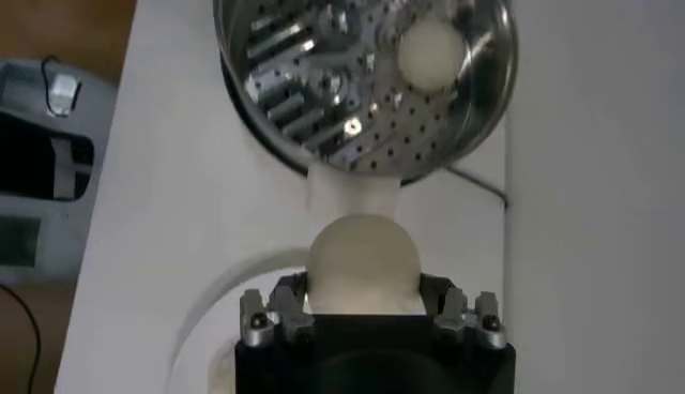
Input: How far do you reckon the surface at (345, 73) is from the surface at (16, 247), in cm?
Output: 99.7 cm
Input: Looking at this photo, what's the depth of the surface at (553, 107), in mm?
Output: 510 mm
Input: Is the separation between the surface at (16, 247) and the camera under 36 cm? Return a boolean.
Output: False
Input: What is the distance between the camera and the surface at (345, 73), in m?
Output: 0.383 m
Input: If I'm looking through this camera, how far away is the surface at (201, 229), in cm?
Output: 47.0 cm
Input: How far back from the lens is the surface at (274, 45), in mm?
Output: 368 mm
